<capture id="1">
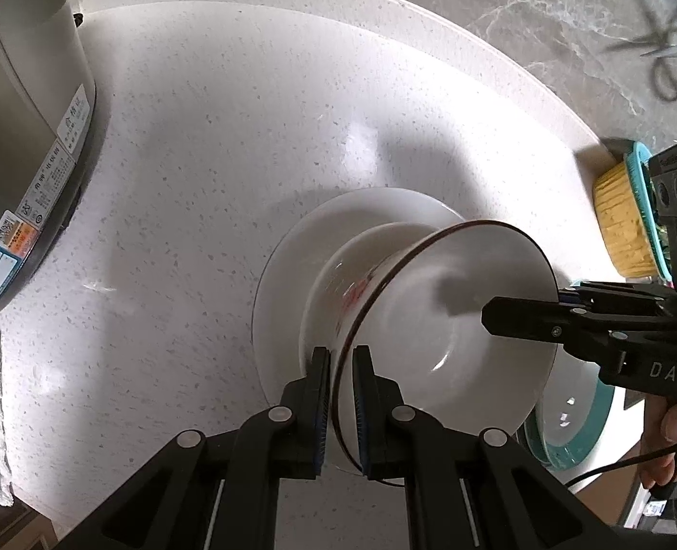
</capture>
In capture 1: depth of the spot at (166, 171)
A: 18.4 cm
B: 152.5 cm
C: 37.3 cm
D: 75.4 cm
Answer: A
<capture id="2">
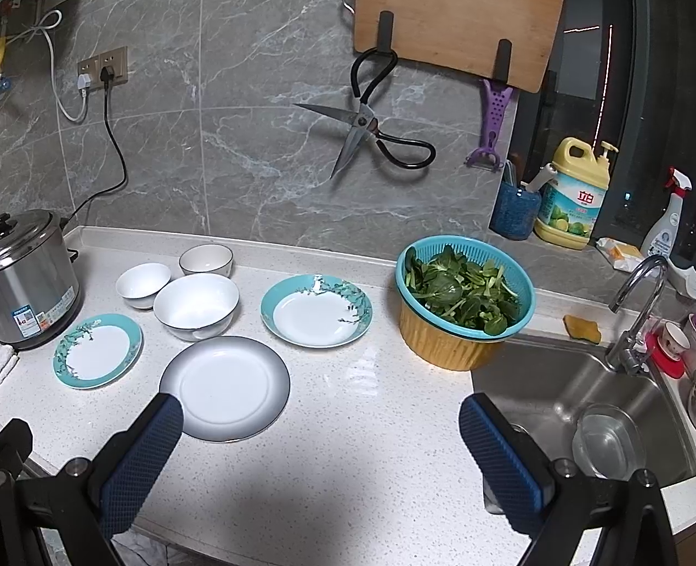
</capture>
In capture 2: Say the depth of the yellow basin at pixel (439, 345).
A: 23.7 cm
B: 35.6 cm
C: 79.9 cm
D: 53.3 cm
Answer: D
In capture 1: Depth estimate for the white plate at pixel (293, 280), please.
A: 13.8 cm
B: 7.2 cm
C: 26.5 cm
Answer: A
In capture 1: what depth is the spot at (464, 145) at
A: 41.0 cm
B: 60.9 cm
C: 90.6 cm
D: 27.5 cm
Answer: D
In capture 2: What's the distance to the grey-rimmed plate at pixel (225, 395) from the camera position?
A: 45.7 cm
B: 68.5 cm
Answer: A
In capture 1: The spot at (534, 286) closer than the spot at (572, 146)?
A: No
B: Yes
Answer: B
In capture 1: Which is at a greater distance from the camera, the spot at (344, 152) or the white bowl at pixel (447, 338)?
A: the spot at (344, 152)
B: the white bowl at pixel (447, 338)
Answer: A
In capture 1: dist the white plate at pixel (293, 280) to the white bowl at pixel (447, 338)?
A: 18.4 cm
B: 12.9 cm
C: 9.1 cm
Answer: C
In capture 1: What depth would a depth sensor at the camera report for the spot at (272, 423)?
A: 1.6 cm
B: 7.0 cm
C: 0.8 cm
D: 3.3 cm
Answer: B
